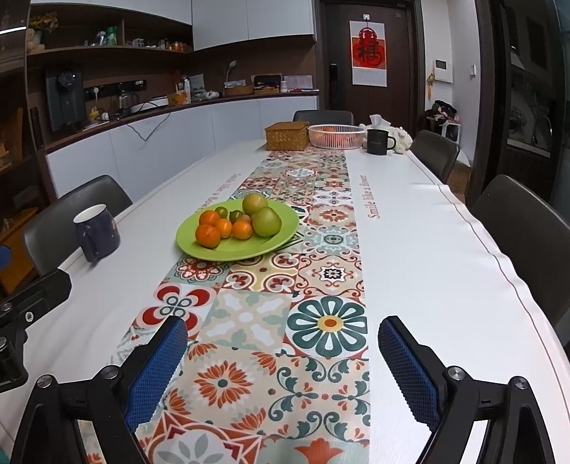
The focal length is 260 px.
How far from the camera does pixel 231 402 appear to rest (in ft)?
0.656

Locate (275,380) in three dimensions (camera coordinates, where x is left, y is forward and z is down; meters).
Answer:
(0.009, 0.221, 0.141)

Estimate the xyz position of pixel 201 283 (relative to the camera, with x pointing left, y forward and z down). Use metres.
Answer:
(0.117, 0.351, 0.073)

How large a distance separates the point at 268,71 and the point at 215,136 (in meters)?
0.762

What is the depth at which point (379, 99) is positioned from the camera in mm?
2126

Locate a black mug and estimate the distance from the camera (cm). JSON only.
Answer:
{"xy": [377, 141], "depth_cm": 91.8}

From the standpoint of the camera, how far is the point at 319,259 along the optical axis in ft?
1.270

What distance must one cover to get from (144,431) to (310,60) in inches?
96.06

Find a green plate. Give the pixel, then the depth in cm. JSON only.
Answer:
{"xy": [275, 242], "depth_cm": 39.8}

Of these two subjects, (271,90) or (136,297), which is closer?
(136,297)

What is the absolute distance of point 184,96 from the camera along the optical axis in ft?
5.541

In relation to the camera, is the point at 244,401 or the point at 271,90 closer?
the point at 244,401

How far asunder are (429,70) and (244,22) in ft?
5.283

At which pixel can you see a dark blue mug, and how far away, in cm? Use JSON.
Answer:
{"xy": [95, 232], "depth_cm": 39.3}

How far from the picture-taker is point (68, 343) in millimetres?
240

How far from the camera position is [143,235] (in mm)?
489

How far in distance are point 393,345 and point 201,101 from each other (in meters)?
2.247

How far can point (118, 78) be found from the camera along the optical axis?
1.347 metres

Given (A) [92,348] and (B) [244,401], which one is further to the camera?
(A) [92,348]

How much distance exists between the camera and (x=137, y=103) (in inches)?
57.96

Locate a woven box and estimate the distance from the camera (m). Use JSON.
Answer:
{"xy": [287, 136], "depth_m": 1.000}

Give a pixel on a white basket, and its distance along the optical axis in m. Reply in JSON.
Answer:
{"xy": [336, 136], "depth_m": 0.981}
